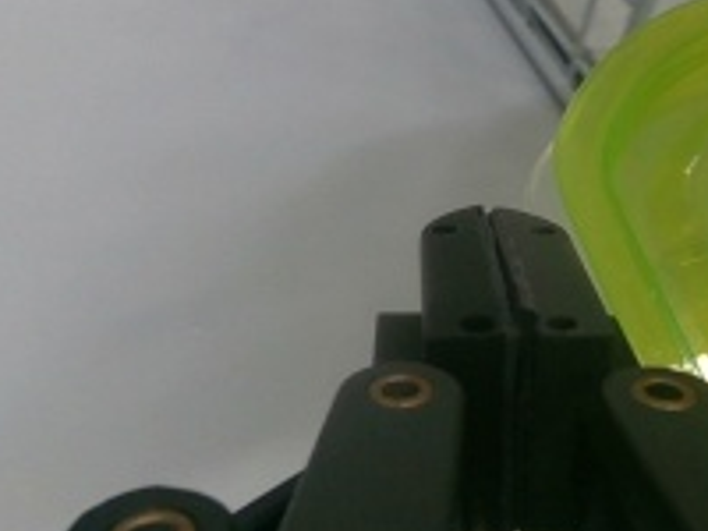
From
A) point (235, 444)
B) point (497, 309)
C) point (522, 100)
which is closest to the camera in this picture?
point (497, 309)

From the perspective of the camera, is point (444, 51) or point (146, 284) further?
point (444, 51)

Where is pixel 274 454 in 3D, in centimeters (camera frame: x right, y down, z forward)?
(-1.4, 3.5, 14.4)

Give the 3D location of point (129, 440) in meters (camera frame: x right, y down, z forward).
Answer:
(-0.041, 0.032, 0.146)

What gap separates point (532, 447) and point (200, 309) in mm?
92

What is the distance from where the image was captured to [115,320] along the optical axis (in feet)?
0.53

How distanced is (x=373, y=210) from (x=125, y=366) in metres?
0.06

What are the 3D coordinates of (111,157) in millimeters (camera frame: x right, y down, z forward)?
(-54, -24, 183)

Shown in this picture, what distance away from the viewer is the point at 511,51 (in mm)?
204

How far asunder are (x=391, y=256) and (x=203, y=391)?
1.90 inches

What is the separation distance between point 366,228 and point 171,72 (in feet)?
0.22

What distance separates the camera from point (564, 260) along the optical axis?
10.5 cm

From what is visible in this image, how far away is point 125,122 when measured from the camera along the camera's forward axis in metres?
0.19

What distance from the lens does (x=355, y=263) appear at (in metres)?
0.17

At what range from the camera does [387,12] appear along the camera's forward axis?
210 millimetres

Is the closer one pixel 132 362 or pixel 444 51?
pixel 132 362

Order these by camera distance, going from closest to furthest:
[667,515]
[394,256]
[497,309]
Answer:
1. [667,515]
2. [497,309]
3. [394,256]

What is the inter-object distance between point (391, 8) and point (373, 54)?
0.02m

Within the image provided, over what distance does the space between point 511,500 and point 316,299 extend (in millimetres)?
82

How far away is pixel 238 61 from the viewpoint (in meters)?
0.20

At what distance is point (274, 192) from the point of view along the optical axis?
0.580ft

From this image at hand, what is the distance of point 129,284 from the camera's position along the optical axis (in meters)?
0.17

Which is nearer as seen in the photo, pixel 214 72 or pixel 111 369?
pixel 111 369
